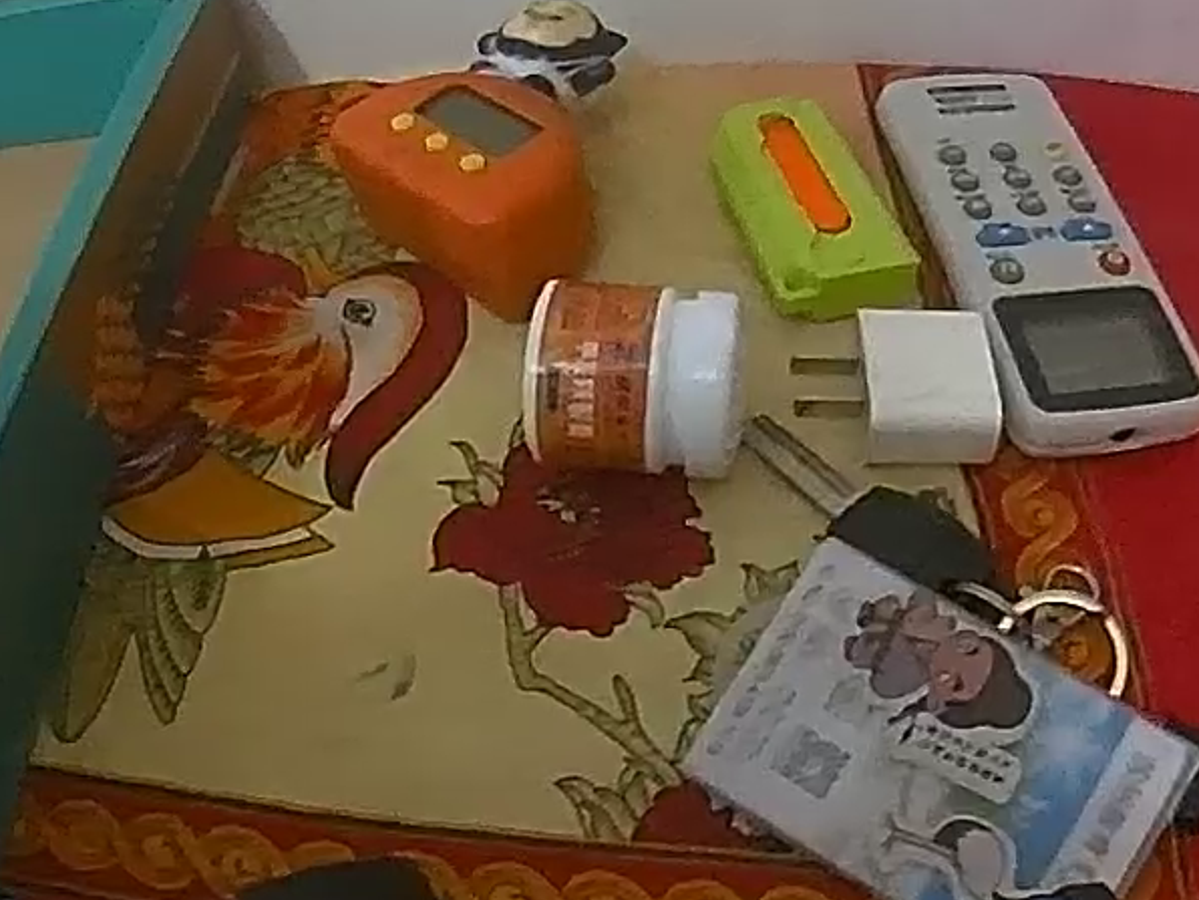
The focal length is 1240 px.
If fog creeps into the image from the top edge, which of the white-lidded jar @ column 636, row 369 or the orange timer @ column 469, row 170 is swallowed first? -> The orange timer
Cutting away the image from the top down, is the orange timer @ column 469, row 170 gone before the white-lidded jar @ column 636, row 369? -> Yes
